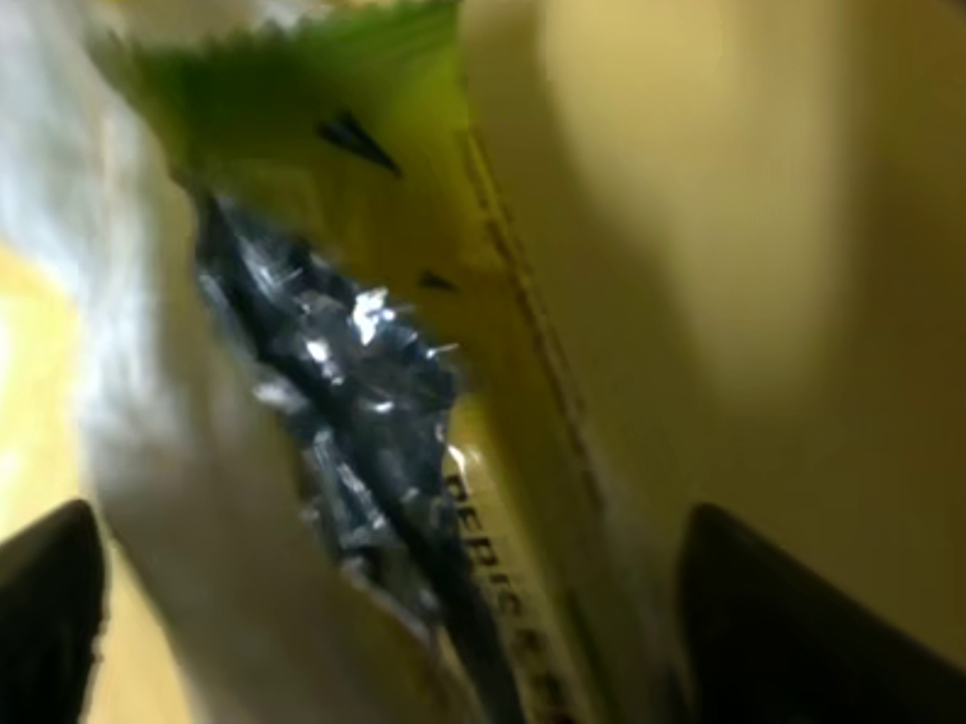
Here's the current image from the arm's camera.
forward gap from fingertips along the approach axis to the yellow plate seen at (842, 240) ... 2.0 centimeters
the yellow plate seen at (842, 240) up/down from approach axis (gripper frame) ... up by 3.5 centimeters
